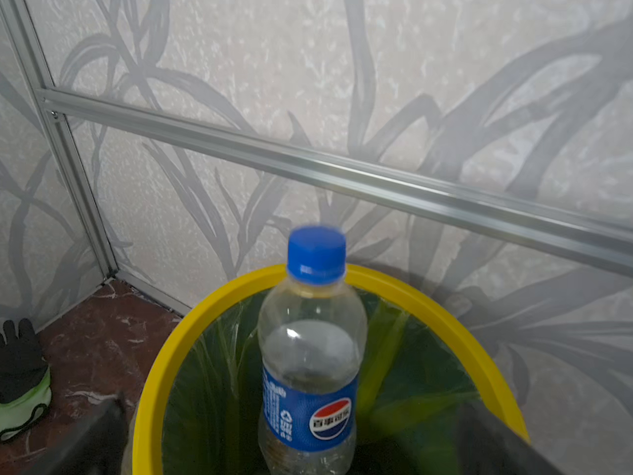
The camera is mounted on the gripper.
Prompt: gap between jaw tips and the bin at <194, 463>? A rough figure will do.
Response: Approximately 25 cm.

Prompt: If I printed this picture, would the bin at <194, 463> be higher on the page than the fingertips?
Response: No.

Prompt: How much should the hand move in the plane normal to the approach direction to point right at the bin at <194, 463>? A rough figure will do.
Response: Left: 8 cm, down: 21 cm.

